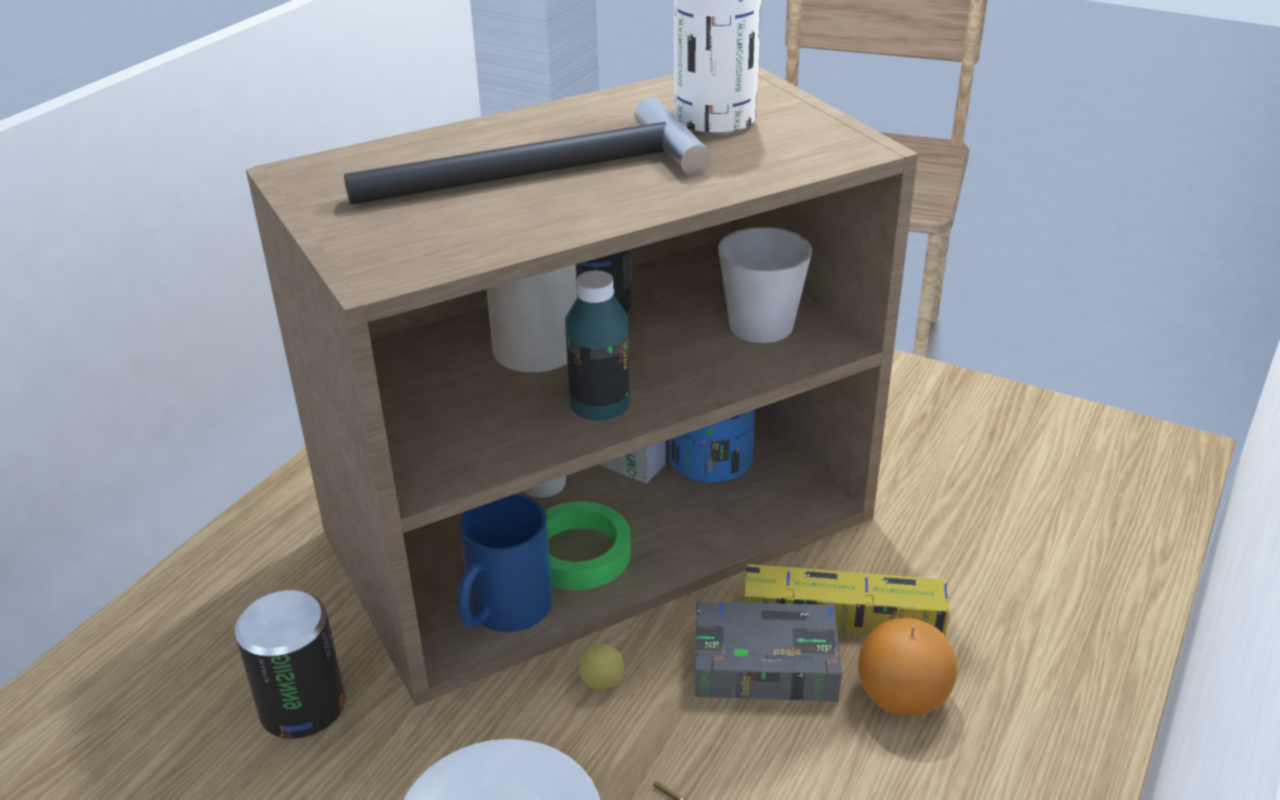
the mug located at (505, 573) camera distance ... 1090 millimeters
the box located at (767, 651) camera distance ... 1078 millimeters
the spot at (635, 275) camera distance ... 1274 millimeters
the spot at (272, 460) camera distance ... 1495 millimeters
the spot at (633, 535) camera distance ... 1237 millimeters
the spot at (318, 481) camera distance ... 1198 millimeters
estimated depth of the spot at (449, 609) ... 1157 millimeters
